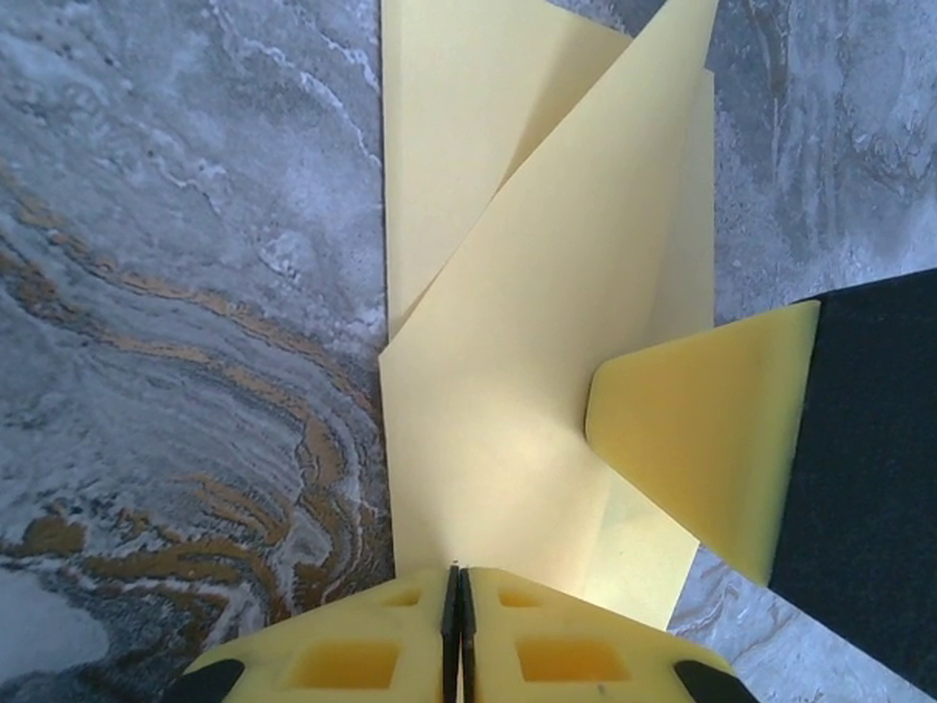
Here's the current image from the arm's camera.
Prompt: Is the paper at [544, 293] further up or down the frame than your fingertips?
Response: Up.

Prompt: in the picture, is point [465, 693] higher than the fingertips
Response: No.

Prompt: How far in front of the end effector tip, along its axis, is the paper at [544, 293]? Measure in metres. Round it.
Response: 0.03 m.

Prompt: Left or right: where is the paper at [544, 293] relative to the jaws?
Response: Right.

